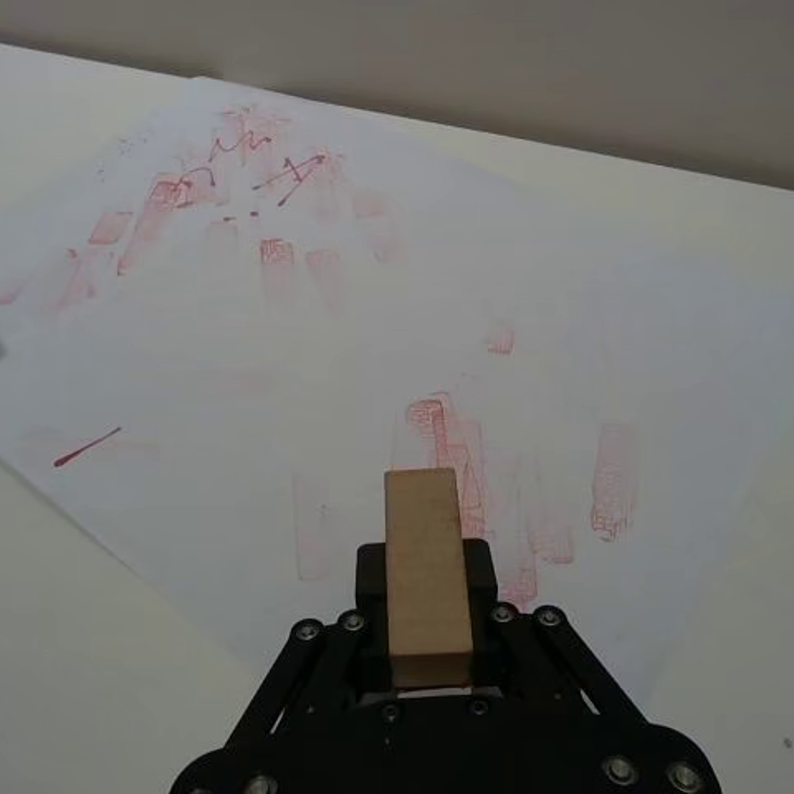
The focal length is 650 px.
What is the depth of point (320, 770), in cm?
9.8
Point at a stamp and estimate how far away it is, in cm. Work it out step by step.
Location: (422, 564)
Edge pixels: (386, 580), (467, 576)
Size in the image = √((467 − 386)² + (580 − 576)²) = 81 px
Actual size ≈ 1.8 cm
Distance from the camera = focal length × actual size ÷ size in the image = 650 × 1.8 ÷ 81 = 14.4 cm
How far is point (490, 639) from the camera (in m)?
0.144
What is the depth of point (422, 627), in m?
0.142
